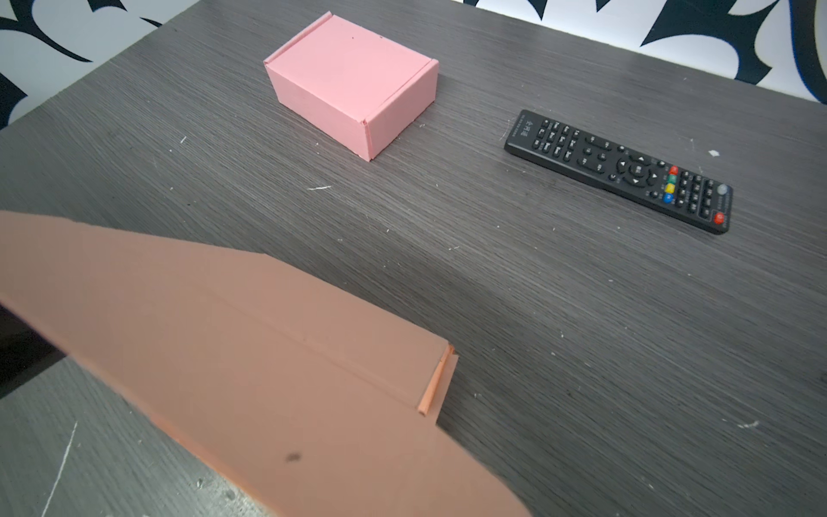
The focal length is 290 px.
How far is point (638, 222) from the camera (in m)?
0.235
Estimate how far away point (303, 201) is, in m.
0.276
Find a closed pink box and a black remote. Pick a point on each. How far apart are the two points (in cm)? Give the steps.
Closed pink box: pixel (352, 85), depth ≈ 27.7 cm
Black remote: pixel (622, 172), depth ≈ 23.6 cm
Offset across the image ≈ 24.4 cm
Depth offset = 27.7 - 23.6 = 4.1 cm
Total distance = √(offset across the image² + depth offset²) = √(24.4² + 4.1²) = 24.7 cm
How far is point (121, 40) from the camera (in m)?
0.478
